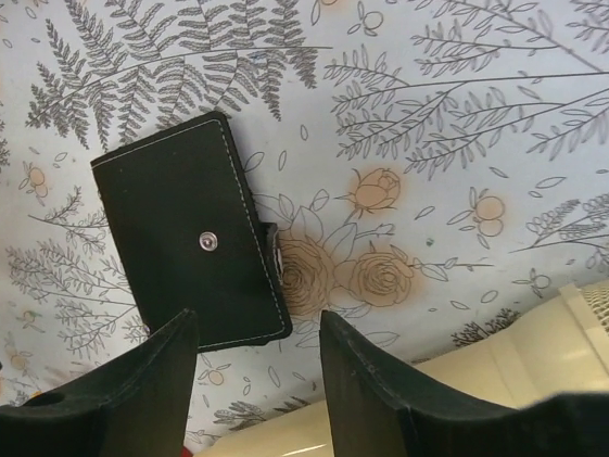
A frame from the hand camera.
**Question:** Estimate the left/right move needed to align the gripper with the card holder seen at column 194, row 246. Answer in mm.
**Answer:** My estimate is 29 mm to the left.

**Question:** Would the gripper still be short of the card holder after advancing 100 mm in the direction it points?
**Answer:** no

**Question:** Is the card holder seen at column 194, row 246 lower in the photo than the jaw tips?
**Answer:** No.

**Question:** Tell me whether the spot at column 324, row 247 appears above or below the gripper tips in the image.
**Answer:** The spot at column 324, row 247 appears above the gripper tips in the image.

